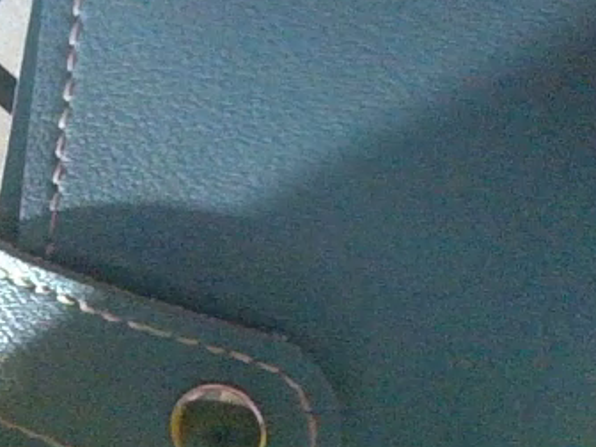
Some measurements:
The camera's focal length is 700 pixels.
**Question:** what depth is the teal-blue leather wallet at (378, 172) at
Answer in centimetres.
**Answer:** Approx. 6.2 cm

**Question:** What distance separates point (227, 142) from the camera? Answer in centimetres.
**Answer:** Approx. 6.2 cm

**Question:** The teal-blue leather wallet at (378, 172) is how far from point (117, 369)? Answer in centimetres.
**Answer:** Approx. 2.9 cm

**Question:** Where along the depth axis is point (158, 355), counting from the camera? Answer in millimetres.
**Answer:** Approx. 62 mm

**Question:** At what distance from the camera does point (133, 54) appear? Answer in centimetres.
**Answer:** Approx. 6.2 cm

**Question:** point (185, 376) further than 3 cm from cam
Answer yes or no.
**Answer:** Yes

